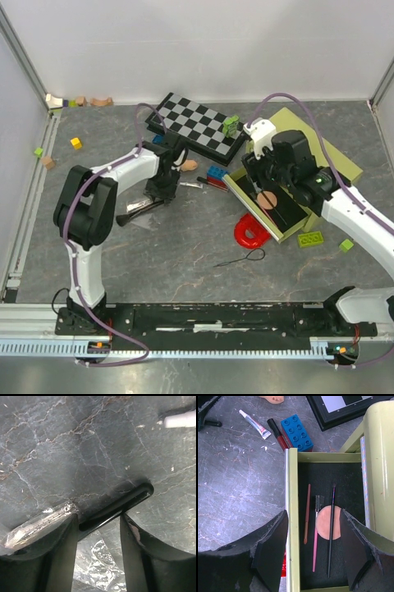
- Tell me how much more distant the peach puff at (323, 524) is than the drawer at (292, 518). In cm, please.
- About 4 cm further away.
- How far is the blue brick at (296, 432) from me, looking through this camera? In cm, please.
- The blue brick at (296, 432) sits about 31 cm away.
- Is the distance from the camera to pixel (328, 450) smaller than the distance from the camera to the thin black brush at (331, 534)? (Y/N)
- N
